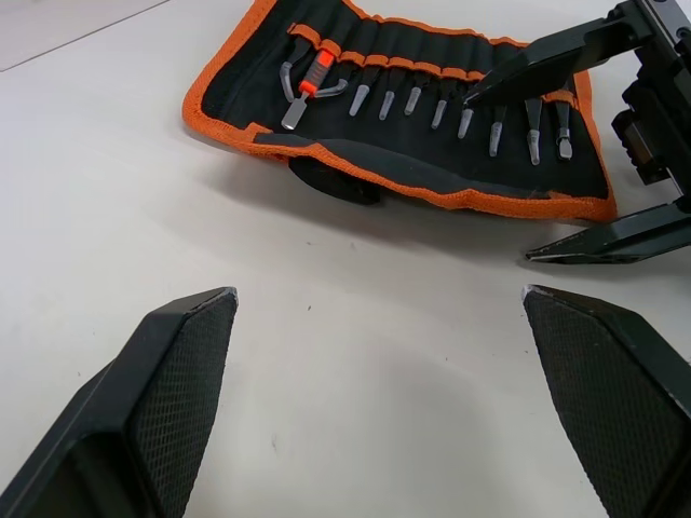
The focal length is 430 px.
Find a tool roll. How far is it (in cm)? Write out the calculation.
Position in the image: (335, 91)
Opposite edges: (207, 67), (602, 160)
Size in the image = √((602 − 207)² + (160 − 67)²) = 406 px
Real size ≈ 20.9 cm
Depth = focal length × real size ÷ size in the image = 430 × 20.9 ÷ 406 = 22.1 cm
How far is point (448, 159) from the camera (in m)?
0.208
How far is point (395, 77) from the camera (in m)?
0.244
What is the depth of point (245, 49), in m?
0.233
